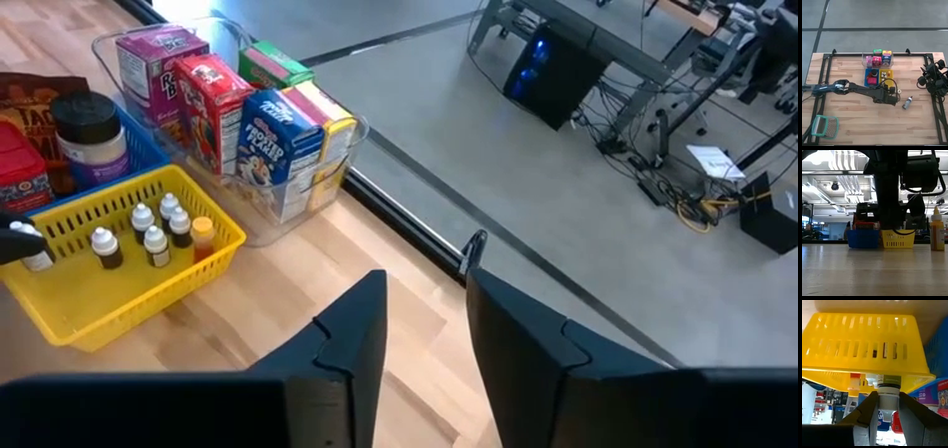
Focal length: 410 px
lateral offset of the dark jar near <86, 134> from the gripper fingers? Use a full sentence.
The side-to-side move that centers the gripper on the dark jar near <86, 134> is 25.9 centimetres left.
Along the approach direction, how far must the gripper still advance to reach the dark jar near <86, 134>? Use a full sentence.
Projected onto the approach axis, the distance from the fingertips to the dark jar near <86, 134> comes to 22.9 centimetres.
